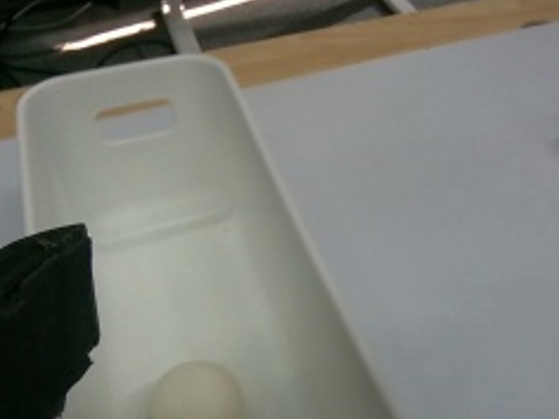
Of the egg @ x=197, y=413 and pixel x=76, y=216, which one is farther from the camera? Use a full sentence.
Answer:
Between pixel x=76, y=216 and the egg @ x=197, y=413, the more distant from the lens is pixel x=76, y=216.
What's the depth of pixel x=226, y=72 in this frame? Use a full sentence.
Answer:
Pixel x=226, y=72 sits 25.6 centimeters from the camera.
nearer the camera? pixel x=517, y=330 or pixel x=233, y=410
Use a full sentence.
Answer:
Of pixel x=517, y=330 and pixel x=233, y=410, nearest the camera position is pixel x=233, y=410.
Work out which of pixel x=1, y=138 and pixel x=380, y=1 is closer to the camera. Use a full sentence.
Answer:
Between pixel x=1, y=138 and pixel x=380, y=1, the one closer to the camera is pixel x=1, y=138.
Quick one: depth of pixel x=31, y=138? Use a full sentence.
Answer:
The estimated depth of pixel x=31, y=138 from the camera is 24.0 centimeters.
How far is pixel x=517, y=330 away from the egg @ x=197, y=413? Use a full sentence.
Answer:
Measured point to point, pixel x=517, y=330 and the egg @ x=197, y=413 are 16.9 centimeters apart.
